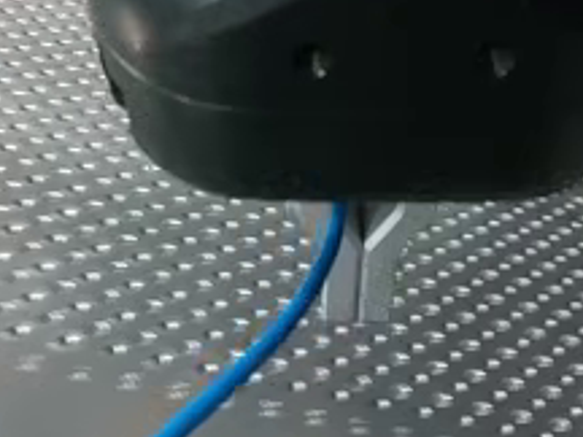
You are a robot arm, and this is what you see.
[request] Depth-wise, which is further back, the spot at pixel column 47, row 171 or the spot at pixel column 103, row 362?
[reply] spot at pixel column 47, row 171
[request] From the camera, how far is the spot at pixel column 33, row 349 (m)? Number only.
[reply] 0.334
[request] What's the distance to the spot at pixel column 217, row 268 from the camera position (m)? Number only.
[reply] 0.401
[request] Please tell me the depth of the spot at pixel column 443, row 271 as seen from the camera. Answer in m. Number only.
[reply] 0.450
